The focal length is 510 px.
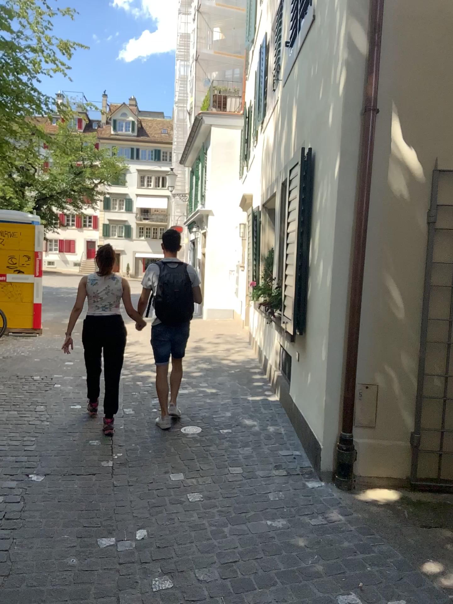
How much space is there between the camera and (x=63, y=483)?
3.35 meters

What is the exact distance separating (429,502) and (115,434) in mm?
2526

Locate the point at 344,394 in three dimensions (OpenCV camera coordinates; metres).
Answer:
(0.78, 0.62, 3.37)

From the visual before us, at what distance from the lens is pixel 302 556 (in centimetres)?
259

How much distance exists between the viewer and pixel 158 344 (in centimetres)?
455

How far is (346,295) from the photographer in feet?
11.0

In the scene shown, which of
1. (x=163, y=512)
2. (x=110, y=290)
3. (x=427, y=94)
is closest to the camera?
(x=163, y=512)

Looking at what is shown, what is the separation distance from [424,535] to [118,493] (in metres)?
1.86

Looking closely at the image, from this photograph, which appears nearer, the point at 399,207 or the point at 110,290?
the point at 399,207

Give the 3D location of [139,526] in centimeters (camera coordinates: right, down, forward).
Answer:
(-50, 127, 286)

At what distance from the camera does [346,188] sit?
3.32 metres

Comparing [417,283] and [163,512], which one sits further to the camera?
[417,283]

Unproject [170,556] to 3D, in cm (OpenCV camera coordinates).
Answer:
(-29, 131, 259)

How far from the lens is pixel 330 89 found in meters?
3.64

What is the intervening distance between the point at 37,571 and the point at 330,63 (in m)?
3.67

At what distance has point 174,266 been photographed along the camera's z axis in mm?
4422

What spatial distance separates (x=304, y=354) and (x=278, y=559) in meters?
1.80

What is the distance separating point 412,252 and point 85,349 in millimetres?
2910

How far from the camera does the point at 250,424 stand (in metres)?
4.62

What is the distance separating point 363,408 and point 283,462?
768 mm

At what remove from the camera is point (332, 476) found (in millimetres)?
3471

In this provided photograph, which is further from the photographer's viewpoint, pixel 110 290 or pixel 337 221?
pixel 110 290

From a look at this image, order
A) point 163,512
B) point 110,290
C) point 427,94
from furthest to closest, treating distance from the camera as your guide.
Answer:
point 110,290 → point 427,94 → point 163,512
